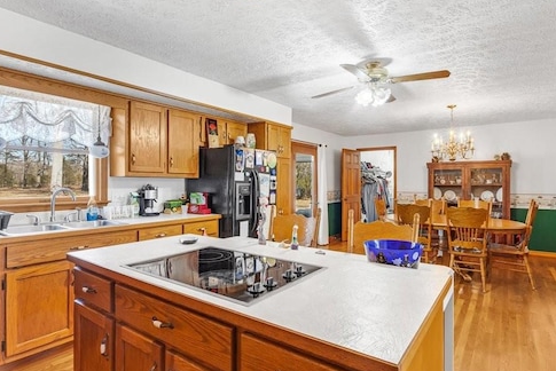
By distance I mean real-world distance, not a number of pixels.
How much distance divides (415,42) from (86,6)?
2.23 metres

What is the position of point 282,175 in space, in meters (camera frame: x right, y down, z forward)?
(0.07, -0.13, 4.47)

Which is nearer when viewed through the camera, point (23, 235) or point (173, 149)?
point (23, 235)

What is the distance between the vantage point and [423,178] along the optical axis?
628cm

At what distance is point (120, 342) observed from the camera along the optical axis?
1.37m

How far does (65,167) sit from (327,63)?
253 centimetres

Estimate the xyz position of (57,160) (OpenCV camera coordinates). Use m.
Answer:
(-1.97, -0.22, 3.01)

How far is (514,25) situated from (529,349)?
2.32m

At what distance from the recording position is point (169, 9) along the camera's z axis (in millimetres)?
2055

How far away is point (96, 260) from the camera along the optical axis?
1534mm

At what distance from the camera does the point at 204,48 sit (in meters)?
2.63

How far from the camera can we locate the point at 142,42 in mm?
2553

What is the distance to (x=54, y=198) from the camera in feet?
9.20

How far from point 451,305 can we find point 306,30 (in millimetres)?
1878

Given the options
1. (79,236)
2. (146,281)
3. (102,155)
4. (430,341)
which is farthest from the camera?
(102,155)

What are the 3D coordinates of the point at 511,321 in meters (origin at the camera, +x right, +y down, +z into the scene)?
(2.08, 1.20, 2.90)

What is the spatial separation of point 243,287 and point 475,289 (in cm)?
362

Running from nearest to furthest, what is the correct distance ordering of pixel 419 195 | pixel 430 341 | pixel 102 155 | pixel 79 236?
pixel 430 341
pixel 79 236
pixel 102 155
pixel 419 195

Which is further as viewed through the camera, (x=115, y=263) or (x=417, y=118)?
(x=417, y=118)

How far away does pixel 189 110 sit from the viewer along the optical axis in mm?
3624

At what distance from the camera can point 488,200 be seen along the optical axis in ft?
17.9

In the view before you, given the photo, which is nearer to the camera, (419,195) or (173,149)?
(173,149)

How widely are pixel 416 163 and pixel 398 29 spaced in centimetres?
459
